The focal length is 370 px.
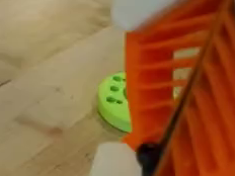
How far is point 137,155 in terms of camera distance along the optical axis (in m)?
0.152

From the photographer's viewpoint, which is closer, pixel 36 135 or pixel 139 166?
pixel 139 166

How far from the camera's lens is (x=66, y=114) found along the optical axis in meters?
0.395

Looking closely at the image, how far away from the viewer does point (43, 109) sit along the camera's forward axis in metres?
0.397

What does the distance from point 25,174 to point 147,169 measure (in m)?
0.208

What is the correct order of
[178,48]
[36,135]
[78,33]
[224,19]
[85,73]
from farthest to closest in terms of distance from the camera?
[78,33] > [85,73] > [36,135] > [178,48] > [224,19]

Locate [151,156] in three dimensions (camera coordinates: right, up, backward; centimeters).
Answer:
(1.3, -2.7, -14.6)

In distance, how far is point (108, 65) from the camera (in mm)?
475

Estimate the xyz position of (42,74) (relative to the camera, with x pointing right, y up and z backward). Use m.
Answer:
(-0.082, 0.015, -0.441)

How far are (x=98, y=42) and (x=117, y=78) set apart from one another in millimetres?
103

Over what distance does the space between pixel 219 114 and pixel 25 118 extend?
0.287 m

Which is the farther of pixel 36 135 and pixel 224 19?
pixel 36 135

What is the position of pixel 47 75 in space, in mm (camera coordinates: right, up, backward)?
(-76, 14, -440)

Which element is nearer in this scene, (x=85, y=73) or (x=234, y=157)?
(x=234, y=157)

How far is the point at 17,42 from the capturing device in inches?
19.02

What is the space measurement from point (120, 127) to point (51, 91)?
0.090 meters

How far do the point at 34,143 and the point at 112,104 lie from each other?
0.083m

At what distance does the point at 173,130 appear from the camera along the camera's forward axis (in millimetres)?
138

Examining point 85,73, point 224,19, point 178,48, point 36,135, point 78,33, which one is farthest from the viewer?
point 78,33

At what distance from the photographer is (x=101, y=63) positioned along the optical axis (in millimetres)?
475

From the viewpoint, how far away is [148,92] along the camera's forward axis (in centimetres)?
15.3

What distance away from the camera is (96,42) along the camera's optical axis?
1.684 ft

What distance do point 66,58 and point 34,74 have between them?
0.049 m
